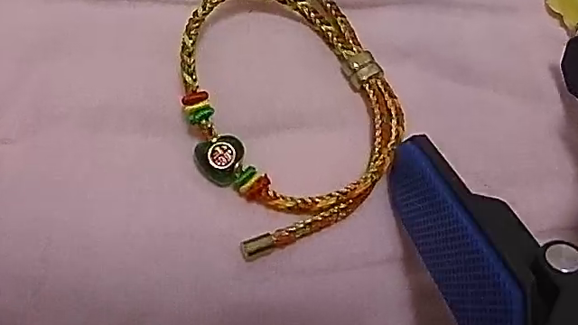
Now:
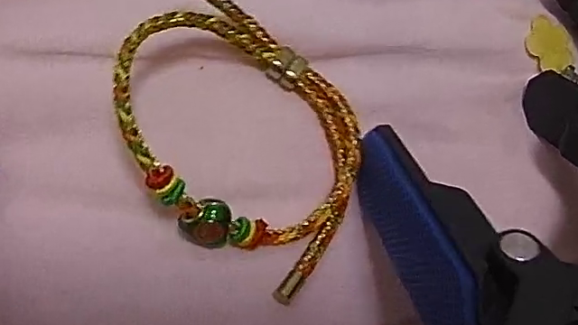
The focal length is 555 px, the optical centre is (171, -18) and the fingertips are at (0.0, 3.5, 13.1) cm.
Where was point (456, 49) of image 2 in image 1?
[479, 3]
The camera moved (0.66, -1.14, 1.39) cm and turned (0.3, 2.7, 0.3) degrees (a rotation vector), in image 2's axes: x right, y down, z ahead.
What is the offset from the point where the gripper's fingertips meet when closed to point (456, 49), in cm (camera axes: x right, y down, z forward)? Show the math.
Same point in image 1: (479, 3)
Lens distortion: too large to triangulate
Depth ≈ 13.5 cm
Right of the camera ≈ 7.7 cm
Down from the camera ≈ 1.8 cm
From the fingertips = (right, down, depth) - fingertips = (7.7, 1.8, 13.5) - (0.0, 3.5, 13.1) = (7.7, -1.7, 0.4) cm
Between the fingers? no
